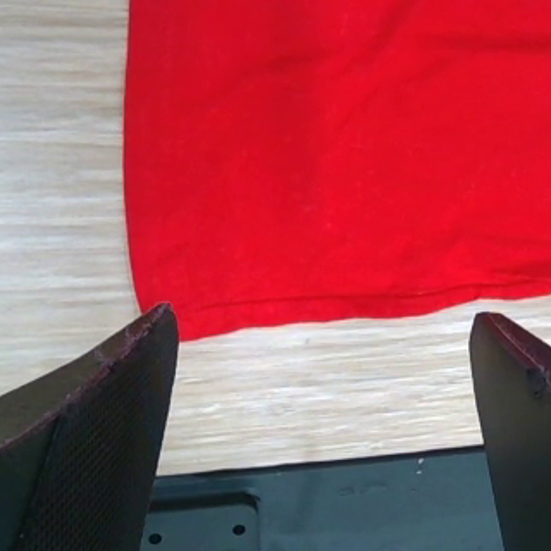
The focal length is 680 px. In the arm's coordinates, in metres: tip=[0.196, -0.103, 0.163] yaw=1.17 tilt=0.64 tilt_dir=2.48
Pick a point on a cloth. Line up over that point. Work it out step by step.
Cloth: pixel (451, 62)
Going straight down, the gripper lands at: (263, 191)
Gap right in the image: about 0.082 m
Gap up in the image: about 0.054 m
Image right, in the arm's axes = (cos(yaw), sin(yaw)) = (cos(1.17), sin(1.17)) = (0.390, 0.921)
Image up, in the arm's axes = (-sin(yaw), cos(yaw)) = (-0.921, 0.390)
Move = gap right * image right + gap up * image up = 0.082 * (0.390, 0.921) + 0.054 * (-0.921, 0.390) = (-0.018, 0.097) m
Target = tip + move = (0.196, -0.103) + (-0.018, 0.097) = (0.178, -0.006) m
Length of the move = sqrt((-0.018)^2 + 0.097^2) = 0.099 m
Lined up before the move (within 0.02 m)? 0.099 >= 0.02, so no
